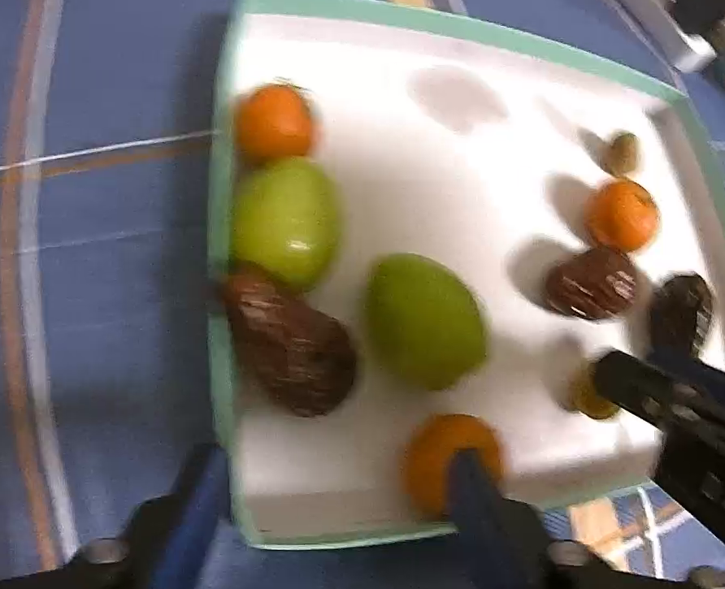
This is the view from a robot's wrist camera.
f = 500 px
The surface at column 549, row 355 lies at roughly 197 millimetres from the camera.
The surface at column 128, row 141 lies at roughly 183 millimetres from the camera.
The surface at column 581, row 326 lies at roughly 207 millimetres from the camera.
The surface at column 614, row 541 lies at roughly 176 millimetres from the camera.
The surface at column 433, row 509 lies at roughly 153 millimetres from the camera.
